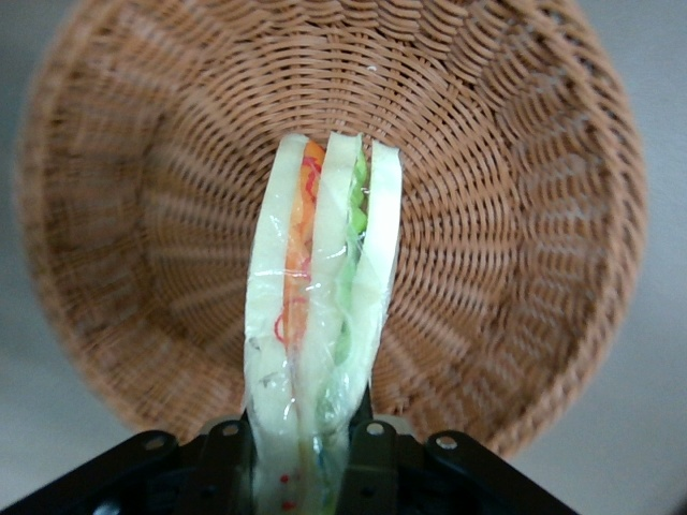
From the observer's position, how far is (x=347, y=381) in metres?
0.128

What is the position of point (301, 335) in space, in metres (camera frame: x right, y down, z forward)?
(-0.014, 0.022, 0.130)

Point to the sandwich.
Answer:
[322,310]

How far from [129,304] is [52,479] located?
0.615 feet

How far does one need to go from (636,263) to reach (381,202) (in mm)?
123

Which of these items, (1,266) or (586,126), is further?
(1,266)

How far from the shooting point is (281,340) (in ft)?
0.423

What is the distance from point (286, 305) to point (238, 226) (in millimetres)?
120

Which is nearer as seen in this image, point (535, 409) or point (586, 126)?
point (586, 126)

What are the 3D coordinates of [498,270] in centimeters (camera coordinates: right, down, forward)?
(8.5, 0.4, 23.2)

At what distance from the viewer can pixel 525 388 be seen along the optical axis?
215 mm

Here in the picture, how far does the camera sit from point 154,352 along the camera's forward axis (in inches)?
9.67

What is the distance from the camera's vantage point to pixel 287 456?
12.2cm

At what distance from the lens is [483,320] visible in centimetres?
24.0

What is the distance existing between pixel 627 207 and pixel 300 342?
15.1 centimetres

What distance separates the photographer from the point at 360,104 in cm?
21.6

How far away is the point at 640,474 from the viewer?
0.282m

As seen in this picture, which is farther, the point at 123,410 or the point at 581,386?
the point at 123,410
